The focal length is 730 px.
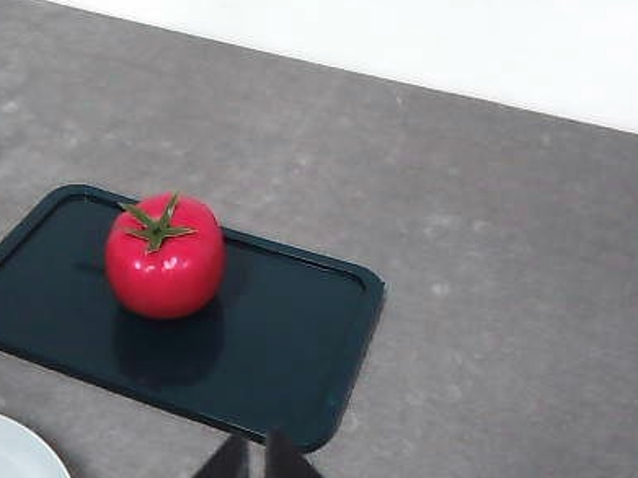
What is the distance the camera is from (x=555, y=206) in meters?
0.631

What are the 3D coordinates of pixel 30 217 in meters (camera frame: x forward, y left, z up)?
(0.540, 0.217, 0.016)

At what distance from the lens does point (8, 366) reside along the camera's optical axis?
0.445 metres

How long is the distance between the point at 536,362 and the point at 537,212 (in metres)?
0.165

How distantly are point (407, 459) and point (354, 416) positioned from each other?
0.040m

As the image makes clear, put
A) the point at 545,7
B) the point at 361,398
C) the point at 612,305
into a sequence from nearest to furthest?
the point at 361,398 → the point at 612,305 → the point at 545,7

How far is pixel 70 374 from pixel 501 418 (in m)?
0.268

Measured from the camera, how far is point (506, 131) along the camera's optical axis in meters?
0.711

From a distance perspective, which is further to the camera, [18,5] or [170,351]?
[18,5]

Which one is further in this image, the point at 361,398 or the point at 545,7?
the point at 545,7

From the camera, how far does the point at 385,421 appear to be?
0.448m

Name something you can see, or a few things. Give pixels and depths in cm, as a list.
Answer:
- tray (291, 333): 48.7 cm
- tomato (163, 255): 44.6 cm

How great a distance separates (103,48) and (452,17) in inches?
13.71

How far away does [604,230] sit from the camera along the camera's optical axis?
61.3 cm

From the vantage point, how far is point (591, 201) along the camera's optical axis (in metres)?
0.642

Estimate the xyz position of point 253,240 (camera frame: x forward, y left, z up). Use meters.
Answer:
(0.548, 0.049, -0.001)

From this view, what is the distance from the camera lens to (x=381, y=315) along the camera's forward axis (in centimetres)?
51.6

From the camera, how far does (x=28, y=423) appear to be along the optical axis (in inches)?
16.38
